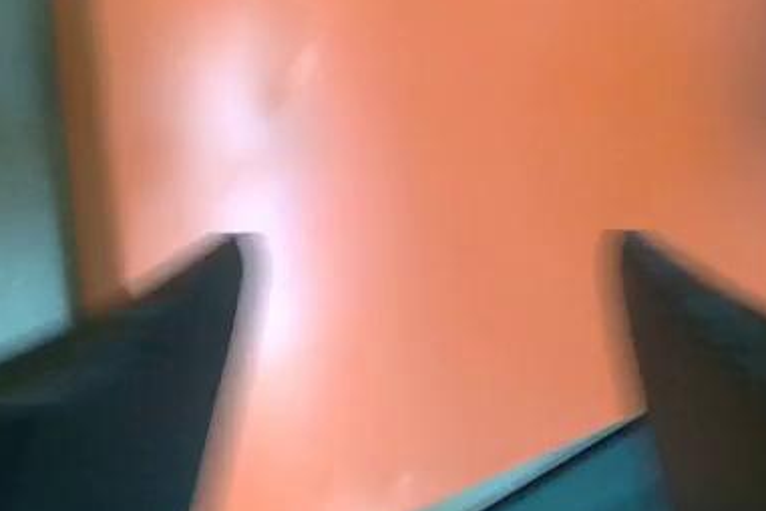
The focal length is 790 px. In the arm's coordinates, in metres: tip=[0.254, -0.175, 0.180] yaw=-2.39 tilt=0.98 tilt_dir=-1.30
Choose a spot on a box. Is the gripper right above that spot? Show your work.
Box: pixel (431, 89)
Spot straight below the gripper: (236, 202)
Gap right in the image: about 0.069 m
Gap up in the image: about 0.034 m
Image right, in the arm's axes = (cos(yaw), sin(yaw)) = (cos(-2.39), sin(-2.39)) = (-0.731, -0.683)
Image up, in the arm's axes = (-sin(yaw), cos(yaw)) = (0.683, -0.731)
Move = gap right * image right + gap up * image up = 0.069 * (-0.731, -0.683) + 0.034 * (0.683, -0.731) = (-0.027, -0.072) m
Target = tip + move = (0.254, -0.175) + (-0.027, -0.072) = (0.227, -0.247) m
Length of the move = sqrt((-0.027)^2 + (-0.072)^2) = 0.077 m
Lined up (within 0.02 m)? 0.077 >= 0.02, so no
